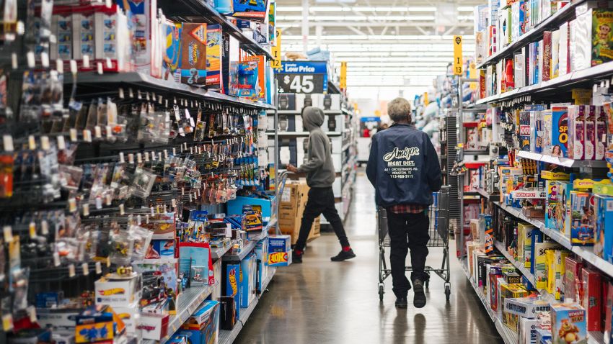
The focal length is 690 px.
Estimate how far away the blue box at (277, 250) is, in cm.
672.7
